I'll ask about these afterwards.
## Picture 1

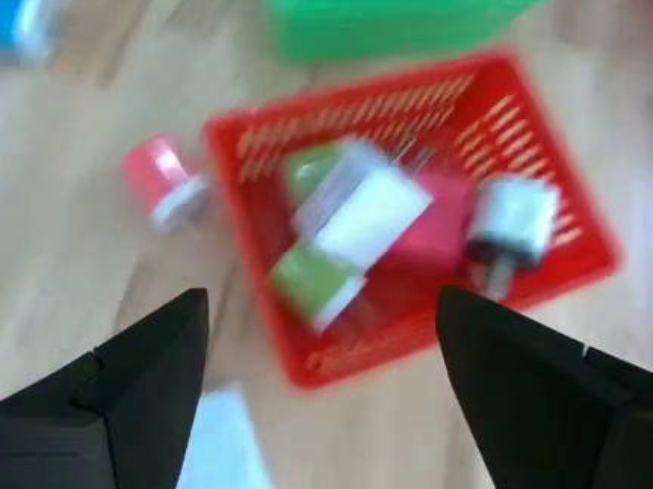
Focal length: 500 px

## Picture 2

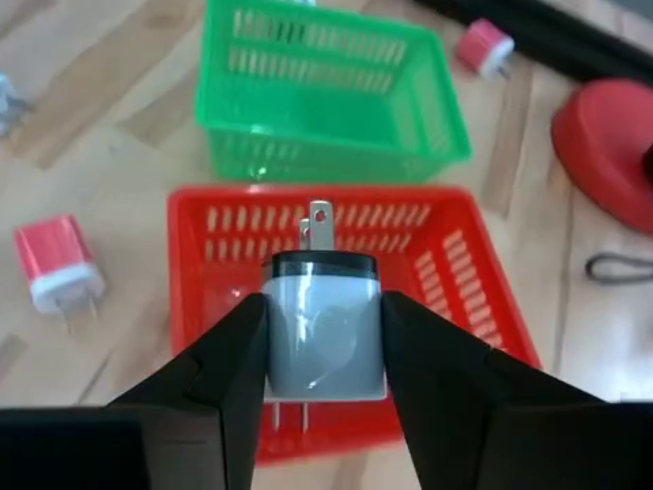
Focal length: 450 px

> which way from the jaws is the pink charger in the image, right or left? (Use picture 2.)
Right.
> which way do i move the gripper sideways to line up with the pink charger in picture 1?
Left.
